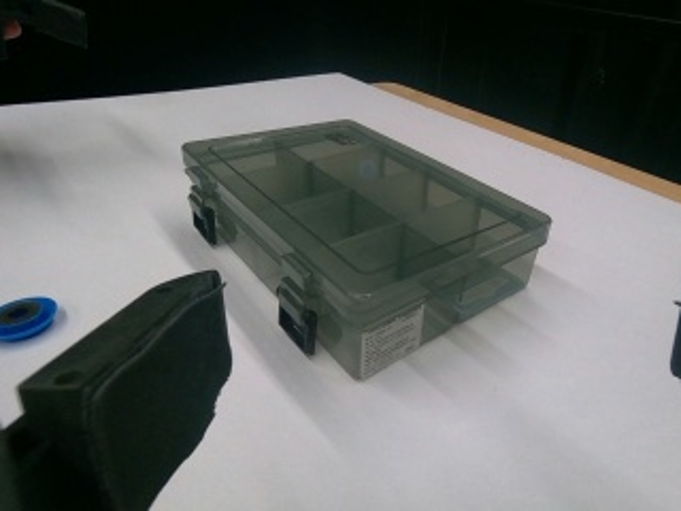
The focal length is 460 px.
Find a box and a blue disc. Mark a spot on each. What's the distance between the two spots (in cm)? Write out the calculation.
Box: at (388, 245), depth ≈ 23.2 cm
Blue disc: at (22, 318), depth ≈ 21.2 cm
Offset across the image ≈ 17.2 cm
Depth offset = 23.2 - 21.2 = 2.0 cm
Total distance = √(offset across the image² + depth offset²) = √(17.2² + 2.0²) = 17.3 cm
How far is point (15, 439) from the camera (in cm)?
5.4
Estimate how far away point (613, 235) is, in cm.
34.2
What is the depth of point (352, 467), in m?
0.174
